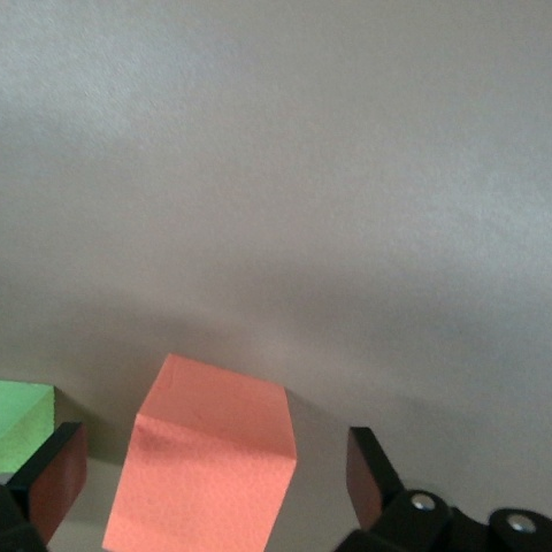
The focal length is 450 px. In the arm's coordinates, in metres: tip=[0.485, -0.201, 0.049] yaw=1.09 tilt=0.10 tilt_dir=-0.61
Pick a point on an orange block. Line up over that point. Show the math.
Orange block: pixel (209, 466)
Spot straight below the gripper: (217, 449)
Offset right in the picture ≈ -0.003 m
Offset up in the picture ≈ -0.004 m
Picture right, in the arm's axes = (cos(yaw), sin(yaw)) = (cos(1.09), sin(1.09)) = (0.462, 0.887)
Picture up, in the arm's axes = (-sin(yaw), cos(yaw)) = (-0.887, 0.462)
Move = offset right * picture right + offset up * picture up = -0.003 * (0.462, 0.887) + (-0.004) * (-0.887, 0.462) = (0.002, -0.005) m
New position = tip + move = (0.485, -0.201) + (0.002, -0.005) = (0.487, -0.206) m
Length of the move = sqrt(0.002^2 + (-0.005)^2) = 0.005 m
Already lined up (within 0.02 m)? 0.005 < 0.02, so yes
